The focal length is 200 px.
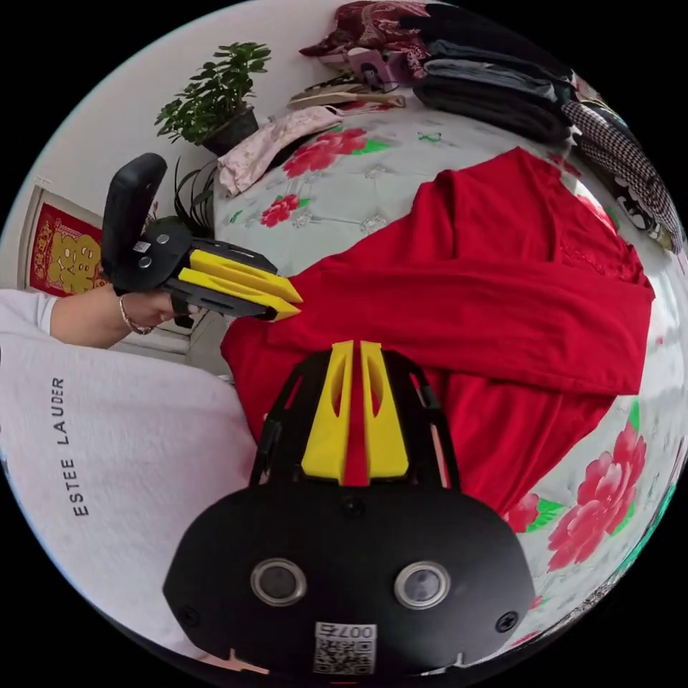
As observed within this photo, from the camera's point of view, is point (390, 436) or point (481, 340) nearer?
point (390, 436)

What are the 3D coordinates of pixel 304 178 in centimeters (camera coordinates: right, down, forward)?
(-8.2, -35.3, 32.3)

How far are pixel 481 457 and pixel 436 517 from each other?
6.17 inches

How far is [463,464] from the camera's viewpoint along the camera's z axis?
0.15m

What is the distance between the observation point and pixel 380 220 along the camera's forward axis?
23.7 cm

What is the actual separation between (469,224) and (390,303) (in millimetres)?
140

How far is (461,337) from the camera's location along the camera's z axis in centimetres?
17.1

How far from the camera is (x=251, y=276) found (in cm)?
17.5

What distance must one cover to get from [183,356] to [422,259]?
251.8cm

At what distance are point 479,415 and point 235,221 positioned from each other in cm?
56.2

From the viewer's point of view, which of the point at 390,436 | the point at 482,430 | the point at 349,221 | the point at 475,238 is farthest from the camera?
the point at 349,221

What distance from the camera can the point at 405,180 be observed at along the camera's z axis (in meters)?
0.24

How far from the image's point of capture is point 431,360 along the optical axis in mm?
178

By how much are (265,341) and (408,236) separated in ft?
0.70

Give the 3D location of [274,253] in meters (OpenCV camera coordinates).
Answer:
(-0.112, -0.153, 0.290)

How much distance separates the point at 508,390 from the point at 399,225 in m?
0.22

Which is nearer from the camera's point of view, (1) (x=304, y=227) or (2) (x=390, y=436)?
(2) (x=390, y=436)

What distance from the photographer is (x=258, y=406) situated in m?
0.23

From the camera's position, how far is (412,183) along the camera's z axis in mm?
231

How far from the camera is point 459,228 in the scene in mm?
185

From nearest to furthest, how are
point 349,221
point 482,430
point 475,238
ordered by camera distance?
point 482,430
point 475,238
point 349,221

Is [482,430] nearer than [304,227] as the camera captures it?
Yes

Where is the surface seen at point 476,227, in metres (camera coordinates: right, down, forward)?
(0.155, -0.141, 0.178)
